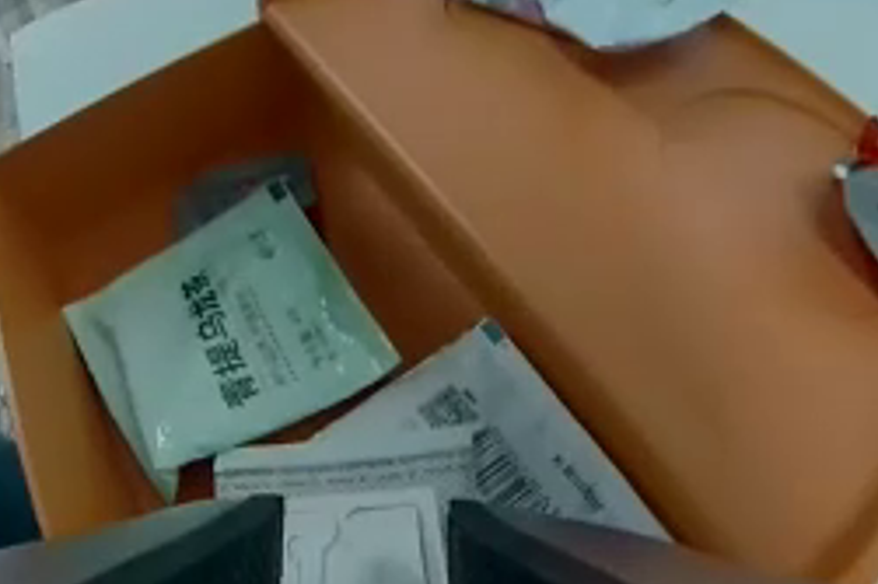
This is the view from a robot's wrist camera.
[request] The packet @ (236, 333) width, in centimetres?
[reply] 9.2 centimetres or so.
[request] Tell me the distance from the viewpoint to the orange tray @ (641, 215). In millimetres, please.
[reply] Its depth is about 126 millimetres.
